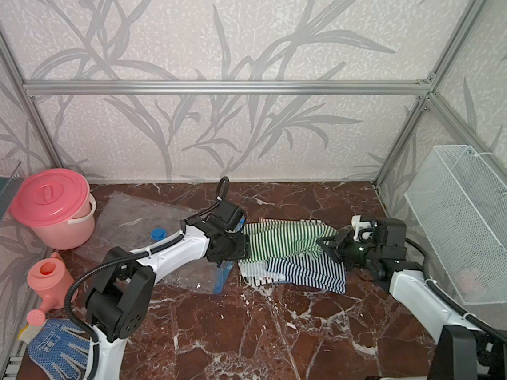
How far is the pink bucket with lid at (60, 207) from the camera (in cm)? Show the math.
Edge pixels: (35, 236), (84, 178)
Physical size ~ 22.5 cm
Apparent size = sqrt((84 - 35)**2 + (236 - 178)**2) = 76 px
Focal length ~ 330 px
Distance from the camera = focal length * physical size / apparent size = 330 * 22.5 / 76 = 97.7 cm
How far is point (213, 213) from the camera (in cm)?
76.7
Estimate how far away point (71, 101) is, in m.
1.012
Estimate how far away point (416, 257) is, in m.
1.071
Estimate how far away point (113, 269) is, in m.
0.532
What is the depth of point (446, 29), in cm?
85.9
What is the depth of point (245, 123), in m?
1.088
